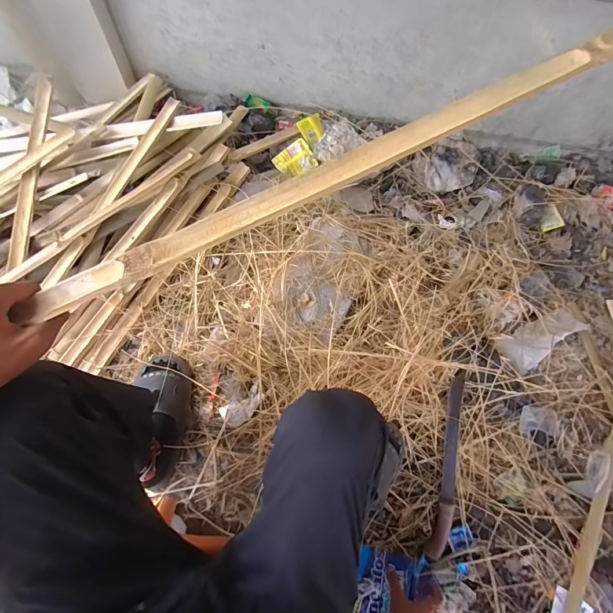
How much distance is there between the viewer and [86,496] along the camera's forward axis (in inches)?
15.09

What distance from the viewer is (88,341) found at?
2.625ft

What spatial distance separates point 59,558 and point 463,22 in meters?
1.30

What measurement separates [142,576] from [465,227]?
3.576 ft

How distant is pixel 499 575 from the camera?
2.371 ft

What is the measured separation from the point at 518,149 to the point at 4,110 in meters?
1.63

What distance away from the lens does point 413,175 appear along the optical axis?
1067 mm

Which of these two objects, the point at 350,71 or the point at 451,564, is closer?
the point at 451,564

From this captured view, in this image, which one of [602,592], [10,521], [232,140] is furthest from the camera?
[232,140]

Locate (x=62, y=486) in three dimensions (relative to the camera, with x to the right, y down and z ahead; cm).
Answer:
(-26.3, 19.5, 36.6)

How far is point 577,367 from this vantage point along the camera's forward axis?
0.89 metres

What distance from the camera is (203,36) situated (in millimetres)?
960

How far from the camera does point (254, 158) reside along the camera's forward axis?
109.5 centimetres

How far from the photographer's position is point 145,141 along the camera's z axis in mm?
888

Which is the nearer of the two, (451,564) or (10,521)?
(10,521)

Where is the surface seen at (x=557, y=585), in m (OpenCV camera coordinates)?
(0.531, 0.590, 0.717)

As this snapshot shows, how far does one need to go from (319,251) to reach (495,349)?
50.0 cm

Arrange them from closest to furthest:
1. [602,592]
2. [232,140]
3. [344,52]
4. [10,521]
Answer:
[10,521] < [602,592] < [344,52] < [232,140]

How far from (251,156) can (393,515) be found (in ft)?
3.46

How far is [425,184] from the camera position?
105.8 centimetres

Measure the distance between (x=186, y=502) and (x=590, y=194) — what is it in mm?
1491

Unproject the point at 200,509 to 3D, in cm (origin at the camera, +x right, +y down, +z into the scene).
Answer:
(-23.0, 44.3, 73.9)
